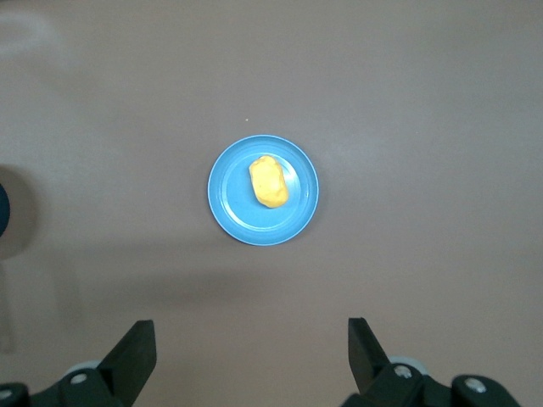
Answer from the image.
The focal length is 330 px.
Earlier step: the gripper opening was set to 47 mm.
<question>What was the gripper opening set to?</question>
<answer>47 mm</answer>
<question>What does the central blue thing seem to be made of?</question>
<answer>It seems to be made of smooth, shiny plastic.</answer>
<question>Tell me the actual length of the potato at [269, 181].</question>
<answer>Approx. 9.2 cm.</answer>
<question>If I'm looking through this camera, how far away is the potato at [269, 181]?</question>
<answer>Approx. 56.5 cm.</answer>
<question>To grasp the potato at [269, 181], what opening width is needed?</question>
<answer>Approx. 5.9 cm.</answer>
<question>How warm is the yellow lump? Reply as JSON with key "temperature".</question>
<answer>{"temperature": "can't tell from the photo"}</answer>
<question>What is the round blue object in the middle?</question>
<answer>It is a small blue plate.</answer>
